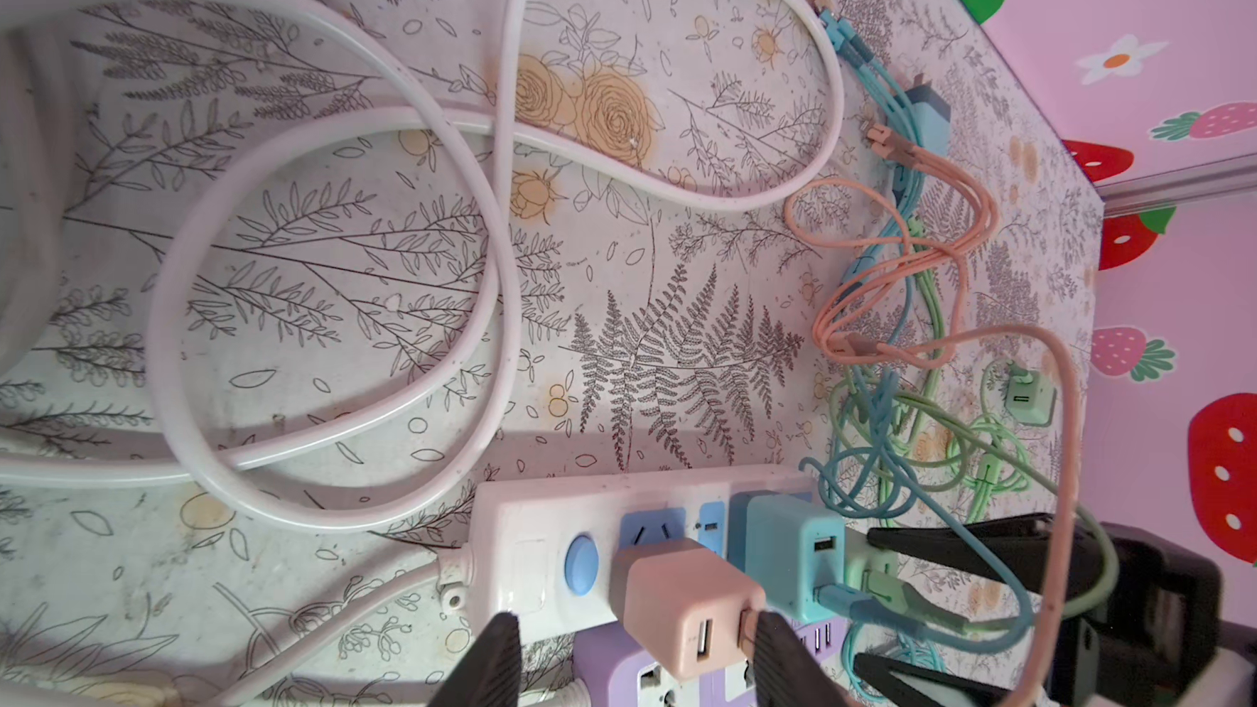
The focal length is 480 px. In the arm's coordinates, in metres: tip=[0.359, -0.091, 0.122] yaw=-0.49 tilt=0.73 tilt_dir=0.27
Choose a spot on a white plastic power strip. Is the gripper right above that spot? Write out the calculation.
White plastic power strip: at (529, 517)
Spot straight below the gripper: (496, 524)
Gap right in the image ≈ 0.011 m
Gap up in the image ≈ 0.003 m
Image right, in the arm's axes = (cos(yaw), sin(yaw)) = (cos(-0.49), sin(-0.49)) = (0.882, -0.471)
Image up, in the arm's axes = (-sin(yaw), cos(yaw)) = (0.471, 0.882)
Move = gap right × image right + gap up × image up = 0.011 × (0.882, -0.471) + 0.003 × (0.471, 0.882) = (0.011, -0.003) m
New position = tip + move = (0.359, -0.091) + (0.011, -0.003) = (0.370, -0.094) m
Length of the move = √(0.011² + (-0.003)²) = 0.011 m
Lined up (within 0.02 m)? 0.011 < 0.02, so yes
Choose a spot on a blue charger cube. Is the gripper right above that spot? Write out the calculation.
Blue charger cube: at (795, 532)
Spot straight below the gripper: (496, 524)
Gap right in the image ≈ 0.112 m
Gap up in the image ≈ -0.013 m
Image right, in the arm's axes = (cos(yaw), sin(yaw)) = (cos(-0.49), sin(-0.49)) = (0.882, -0.471)
Image up, in the arm's axes = (-sin(yaw), cos(yaw)) = (0.471, 0.882)
Move = gap right × image right + gap up × image up = 0.112 × (0.882, -0.471) + (-0.013) × (0.471, 0.882) = (0.093, -0.064) m
New position = tip + move = (0.359, -0.091) + (0.093, -0.064) = (0.452, -0.155) m
Length of the move = √(0.093² + (-0.064)²) = 0.113 m
Lined up (within 0.02 m)? 0.113 ≥ 0.02, so no
